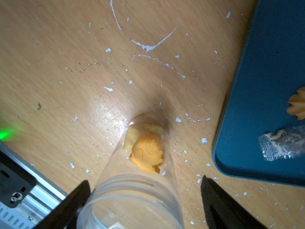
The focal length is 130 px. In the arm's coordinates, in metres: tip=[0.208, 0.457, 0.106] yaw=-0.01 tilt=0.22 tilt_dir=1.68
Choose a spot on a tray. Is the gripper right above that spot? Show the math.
Tray: at (276, 59)
Spot straight below the gripper: (146, 133)
Gap right in the image ≈ 0.156 m
Gap up in the image ≈ 0.096 m
Image right, in the arm's axes = (cos(yaw), sin(yaw)) = (cos(-0.01), sin(-0.01)) = (1.000, -0.010)
Image up, in the arm's axes = (-sin(yaw), cos(yaw)) = (0.010, 1.000)
Move = gap right × image right + gap up × image up = 0.156 × (1.000, -0.010) + 0.096 × (0.010, 1.000) = (0.157, 0.094) m
Target = tip + move = (0.208, 0.457) + (0.157, 0.094) = (0.365, 0.551) m
Length of the move = √(0.157² + 0.094²) = 0.183 m
Lined up (within 0.02 m)? 0.183 ≥ 0.02, so no
